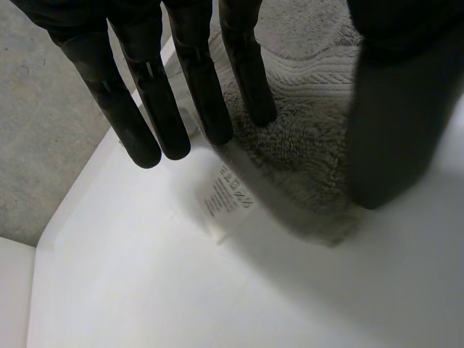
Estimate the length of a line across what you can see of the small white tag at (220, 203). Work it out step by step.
Physical size: about 3.1 cm
Endpoints: (206, 218), (241, 182)
Size in pixels = sqrt((241 - 206)^2 + (218 - 182)^2) = 50 px
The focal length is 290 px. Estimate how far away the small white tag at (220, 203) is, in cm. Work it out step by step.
Distance from the camera = focal length * physical size / size in pixels = 290 * 3.1 / 50 = 18.0 cm
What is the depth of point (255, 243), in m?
0.14
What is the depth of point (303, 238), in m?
0.12
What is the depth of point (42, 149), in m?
0.53
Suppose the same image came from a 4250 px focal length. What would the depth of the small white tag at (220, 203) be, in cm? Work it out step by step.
Distance from the camera = focal length * physical size / size in pixels = 4250 * 3.1 / 50 = 263.5 cm
